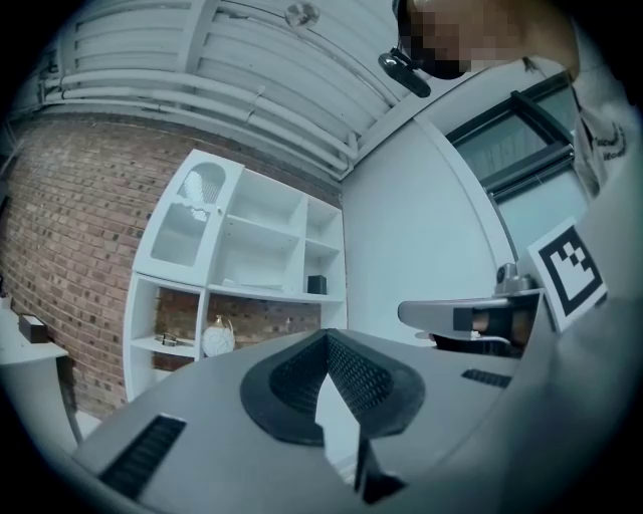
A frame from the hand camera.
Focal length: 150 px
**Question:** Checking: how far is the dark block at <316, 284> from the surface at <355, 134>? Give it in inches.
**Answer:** Roughly 64 inches.

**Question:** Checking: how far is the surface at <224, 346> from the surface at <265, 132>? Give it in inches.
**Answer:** Roughly 60 inches.

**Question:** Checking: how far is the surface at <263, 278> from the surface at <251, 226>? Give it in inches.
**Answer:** Roughly 13 inches.

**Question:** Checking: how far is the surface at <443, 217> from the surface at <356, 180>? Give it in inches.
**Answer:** Roughly 41 inches.

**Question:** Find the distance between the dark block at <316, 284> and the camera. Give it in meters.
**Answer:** Roughly 0.85 meters.

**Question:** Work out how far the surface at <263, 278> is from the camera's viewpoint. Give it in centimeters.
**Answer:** Roughly 86 centimeters.

